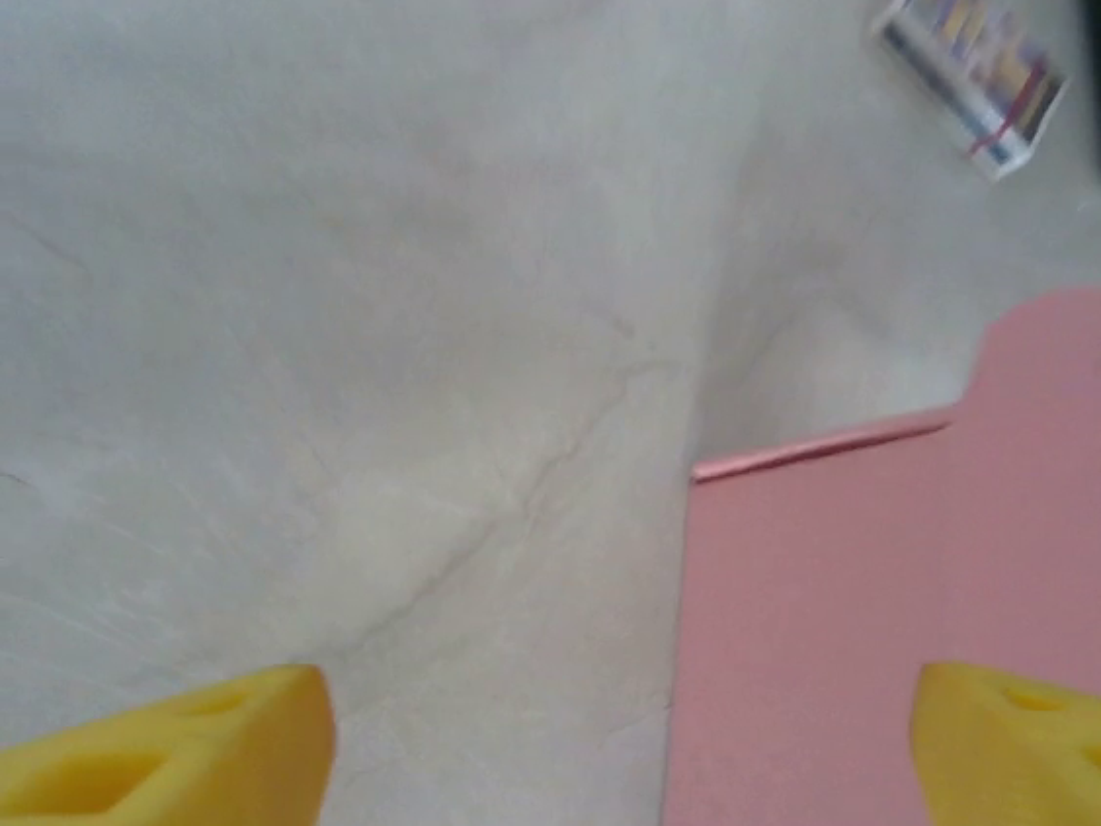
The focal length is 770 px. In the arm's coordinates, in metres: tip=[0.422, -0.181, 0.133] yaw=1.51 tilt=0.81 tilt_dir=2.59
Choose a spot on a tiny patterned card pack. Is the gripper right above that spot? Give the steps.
Tiny patterned card pack: pixel (971, 61)
Going straight down, the gripper lands at: (410, 651)
Offset right in the image ≈ 0.215 m
Offset up in the image ≈ 0.233 m
Image right, in the arm's axes = (cos(yaw), sin(yaw)) = (cos(1.51), sin(1.51)) = (0.061, 0.998)
Image up, in the arm's axes = (-sin(yaw), cos(yaw)) = (-0.998, 0.061)
Move = offset right × image right + offset up × image up = 0.215 × (0.061, 0.998) + 0.233 × (-0.998, 0.061) = (-0.219, 0.229) m
New position = tip + move = (0.422, -0.181) + (-0.219, 0.229) = (0.203, 0.048) m
Length of the move = √((-0.219)² + 0.229²) = 0.317 m
Lined up (within 0.02 m)? 0.317 ≥ 0.02, so no
